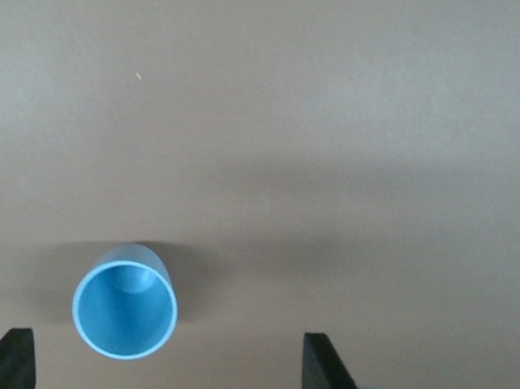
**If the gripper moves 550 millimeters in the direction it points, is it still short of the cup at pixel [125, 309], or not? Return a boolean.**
False

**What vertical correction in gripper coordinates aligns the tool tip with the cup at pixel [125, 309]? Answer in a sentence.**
The up/down offset of the cup at pixel [125, 309] from the tool axis, in the tool frame, is 79 millimeters down.

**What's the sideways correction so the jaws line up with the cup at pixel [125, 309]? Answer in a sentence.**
Compared with the fingertips, the cup at pixel [125, 309] sits off to the side by 59 millimeters to the left.

